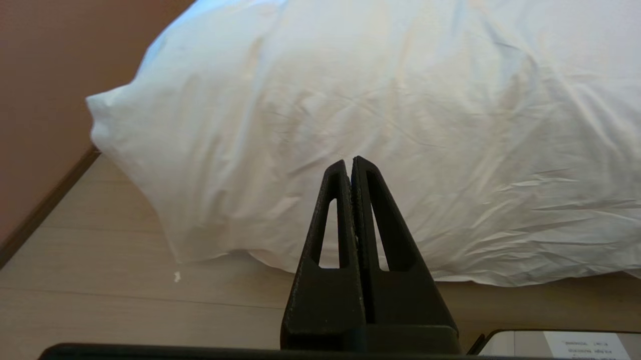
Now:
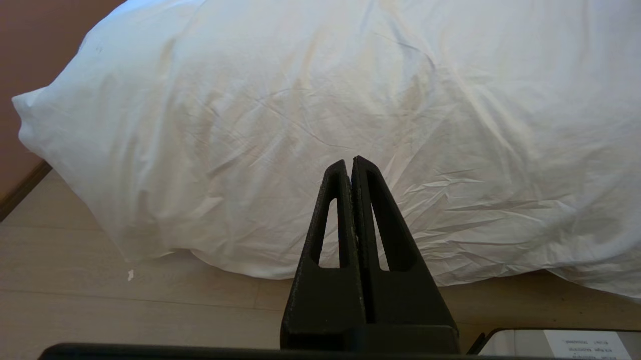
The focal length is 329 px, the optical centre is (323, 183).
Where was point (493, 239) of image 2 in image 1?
[580, 239]
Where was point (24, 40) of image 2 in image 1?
[60, 41]
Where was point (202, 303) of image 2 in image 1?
[253, 304]
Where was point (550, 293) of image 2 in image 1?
[606, 294]
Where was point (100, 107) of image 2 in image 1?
[183, 106]
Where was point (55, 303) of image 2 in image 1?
[102, 304]
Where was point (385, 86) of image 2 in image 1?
[483, 85]
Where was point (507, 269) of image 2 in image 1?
[586, 269]
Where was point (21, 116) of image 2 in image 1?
[94, 115]
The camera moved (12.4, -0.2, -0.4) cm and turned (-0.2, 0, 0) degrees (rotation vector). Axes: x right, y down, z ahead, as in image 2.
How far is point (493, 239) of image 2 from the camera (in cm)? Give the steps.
Same point in image 1: (580, 239)
Lens distortion: small
Corrected for the turn = (580, 239) rotated by (0.2, 0, 0) degrees = (580, 238)
Parallax in x = 580 - 493 = 87 px
Pixels from centre = 580 - 323 = 257 px
Depth = (focal length × move right - pixels from centre × move ahead) / parallax = (329 × 12.4 - 257 × (-0.4)) / 87 = (4079.6 - (-102.8)) / 87 = 4182.4 / 87 = 48.1 cm
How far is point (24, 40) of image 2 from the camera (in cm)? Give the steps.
Same point in image 1: (60, 41)
Lens distortion: small
Corrected for the turn = (60, 41) rotated by (0.2, 0, 0) degrees = (60, 40)
Parallax in x = 60 - 24 = 36 px
Pixels from centre = 60 - 323 = -263 px
Depth = (focal length × move right - pixels from centre × move ahead) / parallax = (329 × 12.4 - (-263) × (-0.4)) / 36 = (4079.6 - 105.2) / 36 = 3974.4 / 36 = 110.4 cm
